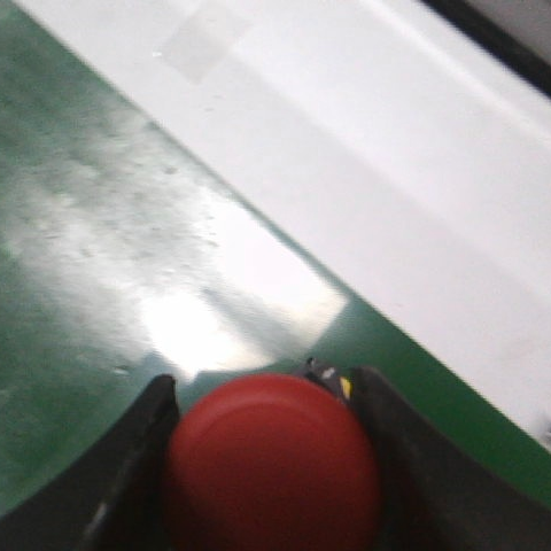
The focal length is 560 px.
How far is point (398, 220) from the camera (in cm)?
29.1
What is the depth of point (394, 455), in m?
0.09
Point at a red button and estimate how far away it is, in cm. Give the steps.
Position in the image: (271, 470)
Edges: (167, 462), (374, 462)
Span in pixels = 374 - 167 = 207 px
Actual span: about 3.4 cm
Depth = focal length * actual span / span in pixels = 560 * 3.4 / 207 = 9.2 cm
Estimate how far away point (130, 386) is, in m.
0.20
